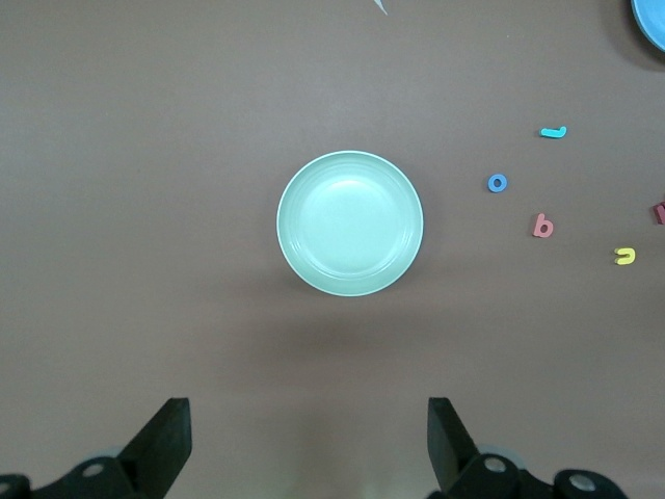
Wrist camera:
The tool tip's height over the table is 42 cm.
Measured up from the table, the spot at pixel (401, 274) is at 3 cm.
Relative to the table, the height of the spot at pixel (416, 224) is 2 cm.
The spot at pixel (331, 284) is 2 cm above the table.
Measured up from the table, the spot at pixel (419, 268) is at 0 cm.
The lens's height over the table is 57 cm.
